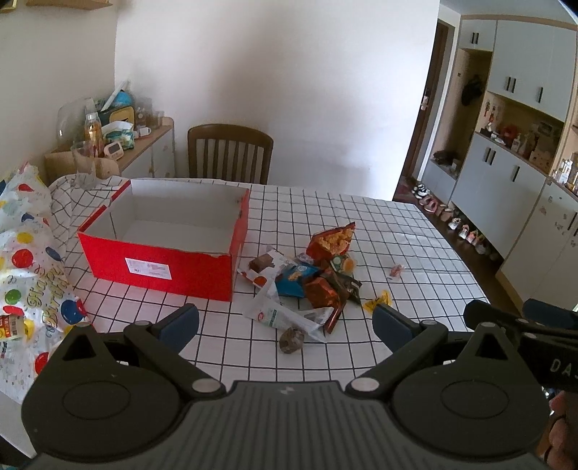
Report the depth value at the point at 61,209. Give it in millimetres.
528 millimeters.
In this picture, how far from the camera is the point at 145,256, in millimetres?
370 millimeters.
How far away from the viewer does the point at 289,115 sit, in millimetres?
1231 millimeters.
How much extra depth does the point at 303,93 have over the point at 279,216, in millimetres?
500 millimeters.
Work out how far the point at 159,118 is from the camera's viewpoint. Give it in millimetres.
1115 millimeters.
How far back from the lens is the point at 428,91, in millimetres?
2490 millimeters.
